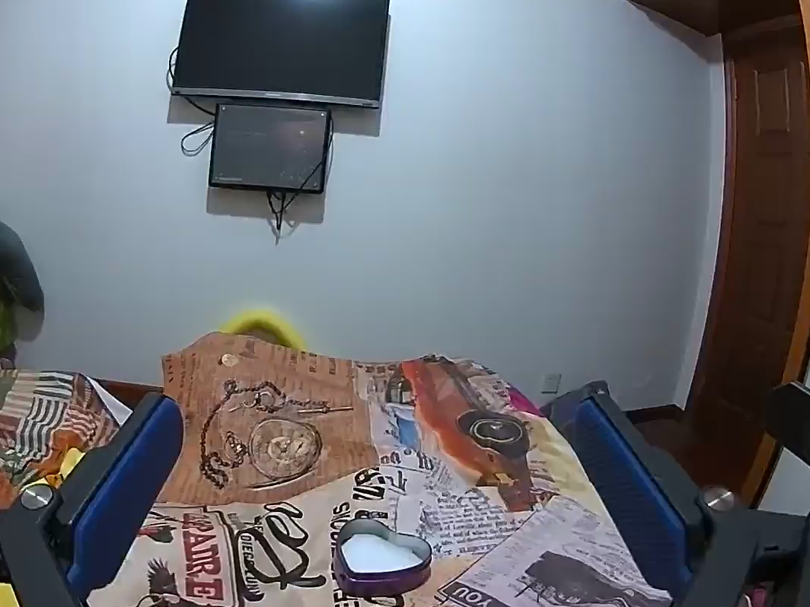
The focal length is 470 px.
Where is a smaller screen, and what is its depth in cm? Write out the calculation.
Location: (270, 148)
Endpoints: (267, 192), (275, 106)
Size in the image = sqrt((275 - 267)^2 + (192 - 106)^2) = 86 px
Physical size ≈ 29.4 cm
Depth = focal length * physical size / size in the image = 470 * 29.4 / 86 = 160.7 cm
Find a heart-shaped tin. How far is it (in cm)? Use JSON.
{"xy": [382, 563], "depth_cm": 40.7}
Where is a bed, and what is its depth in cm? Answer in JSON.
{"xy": [529, 582], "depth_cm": 38.7}
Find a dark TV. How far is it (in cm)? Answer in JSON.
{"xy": [282, 46], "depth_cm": 146.0}
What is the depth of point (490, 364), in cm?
185.2
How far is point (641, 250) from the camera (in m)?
1.90
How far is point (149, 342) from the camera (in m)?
1.60
